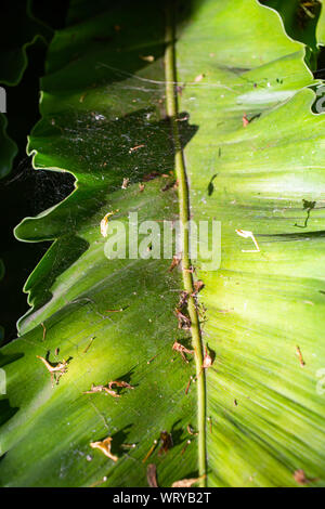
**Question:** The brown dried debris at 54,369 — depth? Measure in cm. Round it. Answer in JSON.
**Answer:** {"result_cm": 26}

